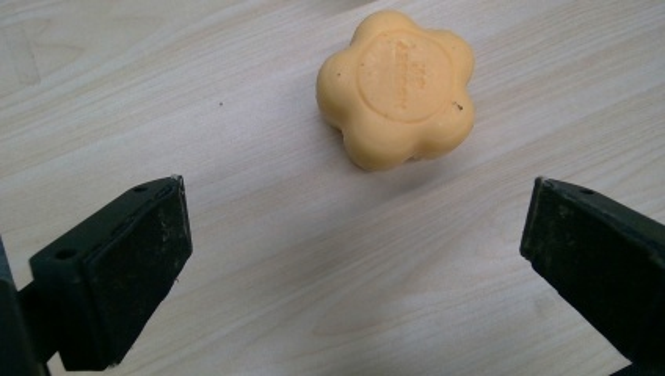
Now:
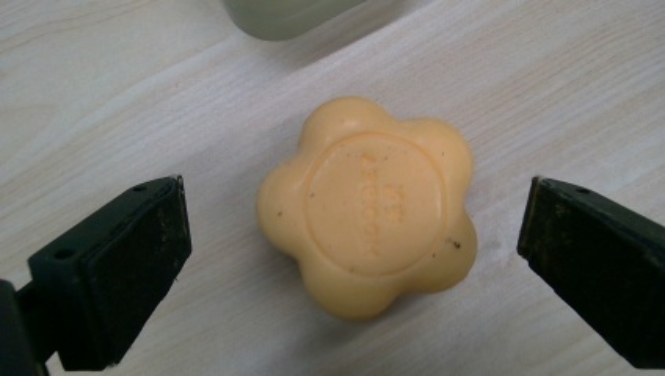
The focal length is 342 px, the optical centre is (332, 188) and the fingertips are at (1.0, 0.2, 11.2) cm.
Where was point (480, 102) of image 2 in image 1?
[481, 46]
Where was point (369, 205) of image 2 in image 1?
[401, 76]
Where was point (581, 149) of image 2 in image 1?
[557, 86]
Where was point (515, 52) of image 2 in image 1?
[508, 14]
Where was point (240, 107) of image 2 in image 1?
[300, 32]
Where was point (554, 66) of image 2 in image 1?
[537, 26]
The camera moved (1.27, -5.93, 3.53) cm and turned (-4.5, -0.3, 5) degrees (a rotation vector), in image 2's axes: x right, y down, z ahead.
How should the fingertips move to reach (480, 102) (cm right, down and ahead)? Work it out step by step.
Match in image 1: (481, 46)
Lens distortion: small
Corrected for the turn = (481, 46) rotated by (4.5, 0.3, -5) degrees = (474, 0)
Shift in y = 0 - 102 = -102 px
Pixels from centre = 0 - 188 = -188 px
Depth = (focal length · move down - pixels from centre · move ahead) / shift = (342 · (-5.93) - (-188) · 3.53) / (-102) = (-2028.06 - (-663.64)) / (-102) = -1364.42 / (-102) = 13.4 cm
Right of the camera = (x - centre x) · depth / focal length = (480 - 332) · 13.4 / 342 = 5.8 cm
Down from the camera = (y - centre y) · depth / focal length = (102 - 188) · 13.4 / 342 = -3.4 cm
Offset = (right, down, depth) - fingertips = (5.8, -3.4, 13.4) - (1.0, 0.2, 11.2) = (4.8, -3.6, 2.2) cm
Would the fingertips close on that exact spot? no
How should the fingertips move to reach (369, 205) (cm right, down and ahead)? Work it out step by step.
Match in image 1: (401, 76)
Lens distortion: small
Corrected for the turn = (401, 76) rotated by (4.5, 0.3, -5) degrees = (393, 39)
Shift in y = 39 - 205 = -166 px
Pixels from centre = 39 - 188 = -149 px
Depth = (focal length · move down - pixels from centre · move ahead) / shift = (342 · (-5.93) - (-149) · 3.53) / (-166) = (-2028.06 - (-525.97)) / (-166) = -1502.09 / (-166) = 9.0 cm
Right of the camera = (x - centre x) · depth / focal length = (369 - 332) · 9.0 / 342 = 1.0 cm
Down from the camera = (y - centre y) · depth / focal length = (205 - 188) · 9.0 / 342 = 0.4 cm
Offset = (right, down, depth) - fingertips = (1.0, 0.4, 9.0) - (1.0, 0.2, 11.2) = (0.0, 0.2, -2.2) cm
Would the fingertips close on that exact spot? yes
